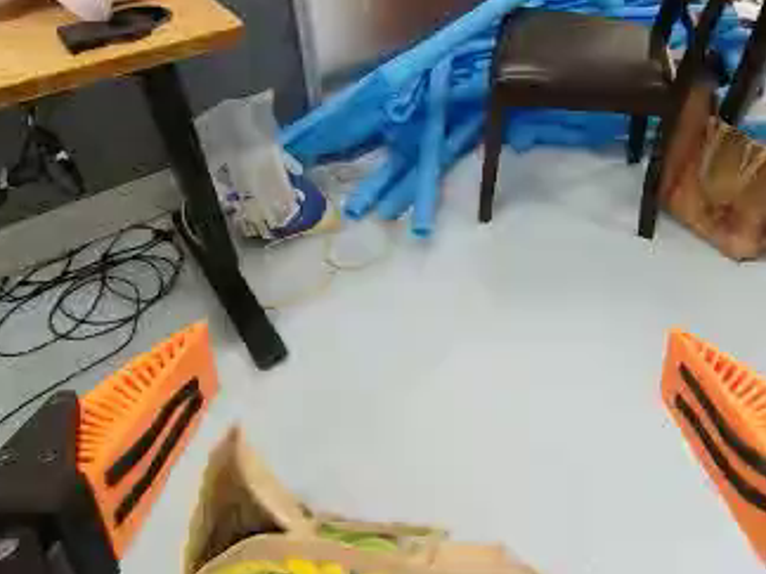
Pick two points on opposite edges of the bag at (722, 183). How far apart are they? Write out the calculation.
Physical span: about 29.0 cm
Endpoints: (689, 228), (756, 139)
Span in pixels = sqrt((756 - 689)^2 + (228 - 139)^2) = 111 px
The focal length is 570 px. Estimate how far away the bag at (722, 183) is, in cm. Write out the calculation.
Depth = focal length * physical span / span in pixels = 570 * 29.0 / 111 = 148.9 cm
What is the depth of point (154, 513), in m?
0.96
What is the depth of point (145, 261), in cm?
143.0
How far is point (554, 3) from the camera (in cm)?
186.9
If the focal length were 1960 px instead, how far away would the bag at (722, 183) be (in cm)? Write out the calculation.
Depth = focal length * physical span / span in pixels = 1960 * 29.0 / 111 = 512.1 cm
